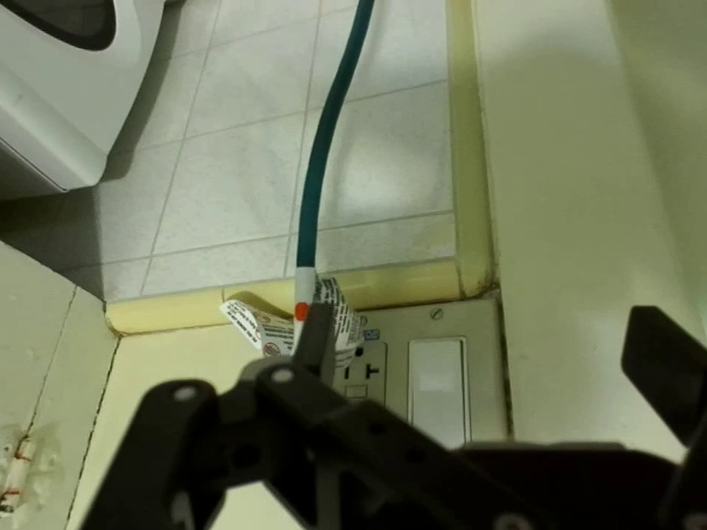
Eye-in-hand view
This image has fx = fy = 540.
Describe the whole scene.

A wall with pale square tiles edged in yellow trim meets a cream painted surface holding an outlet and a wide rocker switch. A dark green cable with printed paper tags hangs near the outlet, and part of a white appliance-like object is at the upper left. Black gripper parts fill much of the bottom of the view.

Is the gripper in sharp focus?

No, it's rather blurry.

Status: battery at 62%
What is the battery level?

The battery is at 62%.

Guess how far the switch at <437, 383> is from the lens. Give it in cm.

28.8 cm.

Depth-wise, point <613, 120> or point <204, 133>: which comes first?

Point <613, 120>.

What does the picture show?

It shows a black gripper near a wall plate with an outlet and a switch, with a green cable beside it and pale tiles beyond.

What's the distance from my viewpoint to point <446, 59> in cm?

38.6 cm.

